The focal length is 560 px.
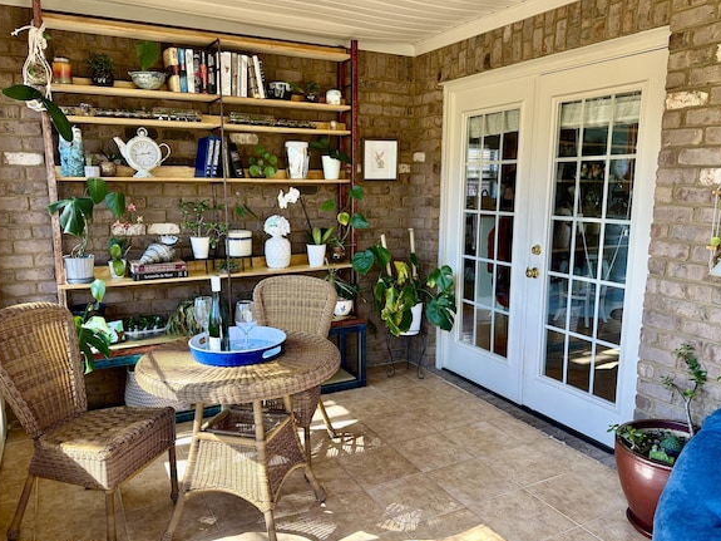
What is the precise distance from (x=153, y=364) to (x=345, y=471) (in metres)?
1.21

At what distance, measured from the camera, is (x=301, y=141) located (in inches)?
164

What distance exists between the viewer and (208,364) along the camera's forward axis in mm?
2276

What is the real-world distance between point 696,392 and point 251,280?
2849 mm

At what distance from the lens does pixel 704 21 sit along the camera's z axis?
248 cm

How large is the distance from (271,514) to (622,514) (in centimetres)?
161

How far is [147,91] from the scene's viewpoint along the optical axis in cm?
343

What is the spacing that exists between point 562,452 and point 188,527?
204 centimetres

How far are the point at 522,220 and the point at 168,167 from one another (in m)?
2.34

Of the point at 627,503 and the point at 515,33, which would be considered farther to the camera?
the point at 515,33

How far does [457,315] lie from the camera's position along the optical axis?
14.4 feet

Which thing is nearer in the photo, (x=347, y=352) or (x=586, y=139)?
(x=586, y=139)

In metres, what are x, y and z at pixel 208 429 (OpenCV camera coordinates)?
(-0.71, 0.74, 2.59)

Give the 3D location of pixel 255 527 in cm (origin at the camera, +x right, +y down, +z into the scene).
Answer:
(-47, 115, 247)

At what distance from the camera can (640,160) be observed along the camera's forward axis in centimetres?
288

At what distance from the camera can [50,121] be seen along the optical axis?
322 centimetres

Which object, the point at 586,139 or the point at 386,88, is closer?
the point at 586,139

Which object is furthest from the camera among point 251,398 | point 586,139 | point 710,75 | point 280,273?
point 280,273

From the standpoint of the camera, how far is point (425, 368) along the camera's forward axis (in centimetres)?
460

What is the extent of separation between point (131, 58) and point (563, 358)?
3.33m

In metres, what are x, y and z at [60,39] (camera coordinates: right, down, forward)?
(-1.80, -1.38, 3.37)

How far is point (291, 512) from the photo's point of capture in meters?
2.58

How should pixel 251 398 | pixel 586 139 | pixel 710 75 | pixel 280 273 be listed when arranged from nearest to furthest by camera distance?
pixel 251 398, pixel 710 75, pixel 586 139, pixel 280 273
